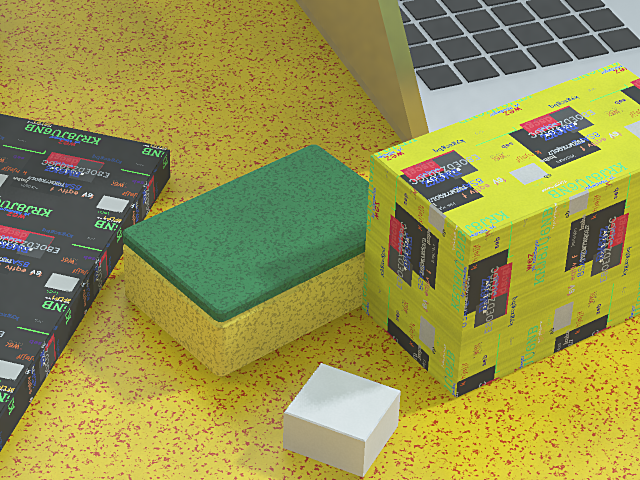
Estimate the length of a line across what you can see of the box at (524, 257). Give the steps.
Physical size ≈ 9.7 cm
Endpoints: (472, 117), (559, 349)
Apparent size = √((559 - 472)² + (349 - 117)²) = 248 px
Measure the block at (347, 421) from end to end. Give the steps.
Physical size ≈ 3.9 cm
Endpoints: (292, 401), (389, 437)
Apparent size = √((389 - 292)² + (437 - 401)²) = 103 px
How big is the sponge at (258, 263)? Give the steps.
Physical size ≈ 9.5 cm
Endpoints: (147, 314), (366, 214)
Apparent size = √((366 - 147)² + (314 - 214)²) = 241 px
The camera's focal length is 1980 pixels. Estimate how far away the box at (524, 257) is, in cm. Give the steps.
Distance from the camera = focal length × physical size / apparent size = 1980 × 9.7 / 248 = 77.4 cm
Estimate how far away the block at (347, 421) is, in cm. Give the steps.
Distance from the camera = focal length × physical size / apparent size = 1980 × 3.9 / 103 = 75.0 cm
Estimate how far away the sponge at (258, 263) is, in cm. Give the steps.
Distance from the camera = focal length × physical size / apparent size = 1980 × 9.5 / 241 = 78.0 cm
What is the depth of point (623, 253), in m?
0.767
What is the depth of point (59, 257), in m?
0.791
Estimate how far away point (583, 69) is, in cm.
91.7
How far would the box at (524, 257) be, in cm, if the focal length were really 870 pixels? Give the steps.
Distance from the camera = focal length × physical size / apparent size = 870 × 9.7 / 248 = 34.0 cm
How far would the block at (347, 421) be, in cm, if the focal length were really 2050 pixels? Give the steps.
Distance from the camera = focal length × physical size / apparent size = 2050 × 3.9 / 103 = 77.6 cm
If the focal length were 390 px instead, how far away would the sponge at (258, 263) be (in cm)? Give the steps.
Distance from the camera = focal length × physical size / apparent size = 390 × 9.5 / 241 = 15.4 cm
